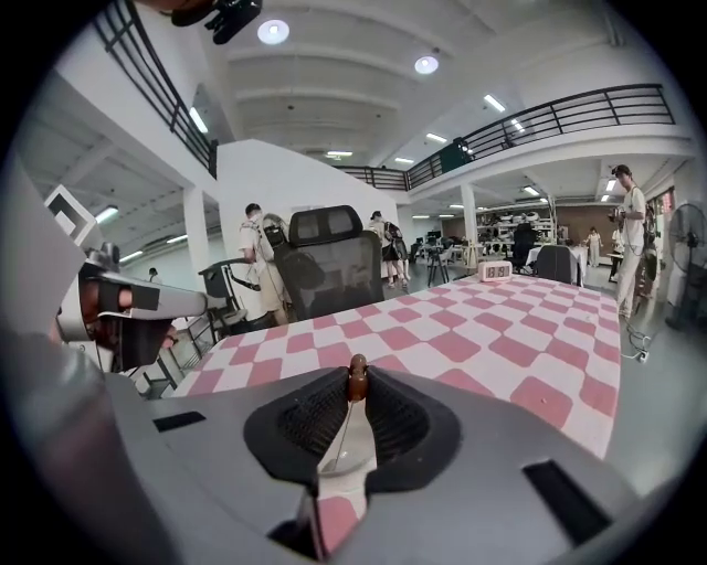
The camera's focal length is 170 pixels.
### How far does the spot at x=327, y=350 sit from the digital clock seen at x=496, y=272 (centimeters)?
around 71.6 centimeters

